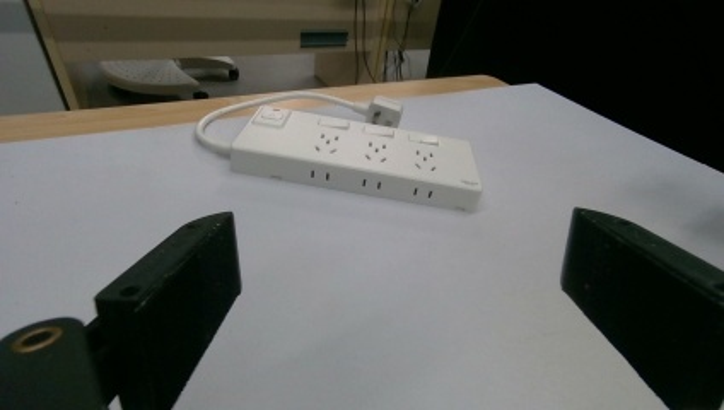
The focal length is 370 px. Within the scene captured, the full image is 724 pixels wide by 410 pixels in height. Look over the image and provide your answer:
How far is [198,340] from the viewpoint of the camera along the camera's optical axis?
77mm

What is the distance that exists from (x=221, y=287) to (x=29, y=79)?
146.5 centimetres

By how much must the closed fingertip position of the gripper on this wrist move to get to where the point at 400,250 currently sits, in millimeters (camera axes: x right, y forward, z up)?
(18, 162, -26)

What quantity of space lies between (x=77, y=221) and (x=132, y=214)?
0.033m

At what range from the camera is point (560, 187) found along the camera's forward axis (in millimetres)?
382

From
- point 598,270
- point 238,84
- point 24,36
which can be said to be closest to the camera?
point 598,270

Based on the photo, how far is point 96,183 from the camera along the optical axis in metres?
0.283

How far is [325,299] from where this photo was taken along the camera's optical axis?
0.232 m

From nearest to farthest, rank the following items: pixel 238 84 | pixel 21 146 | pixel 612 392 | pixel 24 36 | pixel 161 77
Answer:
pixel 612 392, pixel 21 146, pixel 24 36, pixel 161 77, pixel 238 84

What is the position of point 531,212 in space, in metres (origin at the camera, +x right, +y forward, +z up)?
(0.155, 0.338, -0.007)

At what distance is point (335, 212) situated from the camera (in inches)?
11.73

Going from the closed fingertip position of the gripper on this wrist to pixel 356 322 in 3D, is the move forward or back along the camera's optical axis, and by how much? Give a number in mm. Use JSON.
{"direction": "forward", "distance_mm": 109}

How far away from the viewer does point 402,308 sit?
235 mm

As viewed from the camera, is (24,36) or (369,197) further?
(24,36)

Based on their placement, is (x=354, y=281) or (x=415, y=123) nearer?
(x=354, y=281)

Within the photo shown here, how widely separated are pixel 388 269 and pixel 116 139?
0.272 metres

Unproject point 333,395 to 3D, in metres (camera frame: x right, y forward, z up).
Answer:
(-0.015, 0.187, -0.097)

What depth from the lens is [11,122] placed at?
14.28 inches

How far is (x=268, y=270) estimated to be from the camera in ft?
0.797

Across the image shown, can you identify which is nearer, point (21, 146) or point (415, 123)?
point (21, 146)

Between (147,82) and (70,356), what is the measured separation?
6.257 feet

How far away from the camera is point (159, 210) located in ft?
0.888

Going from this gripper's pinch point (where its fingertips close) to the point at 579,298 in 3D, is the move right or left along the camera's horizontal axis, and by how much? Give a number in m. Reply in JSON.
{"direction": "right", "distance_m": 0.043}

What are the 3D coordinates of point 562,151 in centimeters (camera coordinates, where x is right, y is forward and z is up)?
(24.2, 44.7, 6.6)

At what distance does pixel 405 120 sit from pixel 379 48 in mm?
1359

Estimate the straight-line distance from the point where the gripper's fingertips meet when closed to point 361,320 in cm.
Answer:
12.7

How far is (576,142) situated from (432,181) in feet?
0.916
